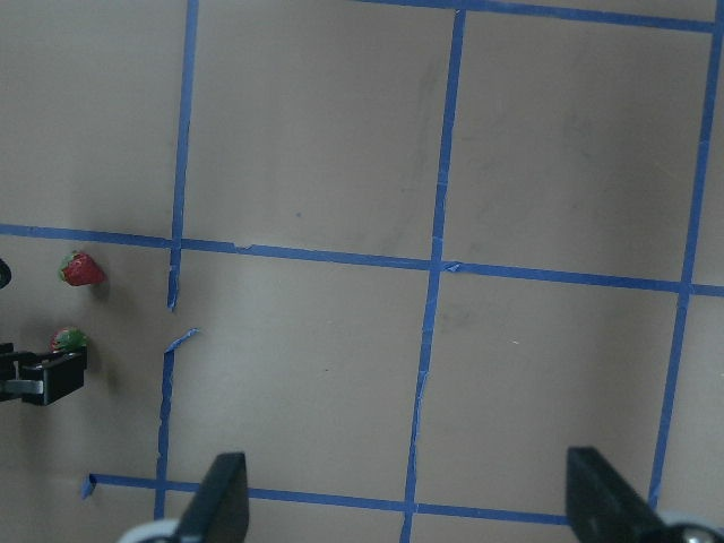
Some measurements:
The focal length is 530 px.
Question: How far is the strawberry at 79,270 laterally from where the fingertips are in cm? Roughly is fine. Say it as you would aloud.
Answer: twenty-seven centimetres to the left

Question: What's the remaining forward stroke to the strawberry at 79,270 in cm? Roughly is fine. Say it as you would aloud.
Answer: thirty-one centimetres

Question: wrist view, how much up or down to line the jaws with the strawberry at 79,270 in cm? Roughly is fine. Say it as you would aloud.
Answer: three centimetres up

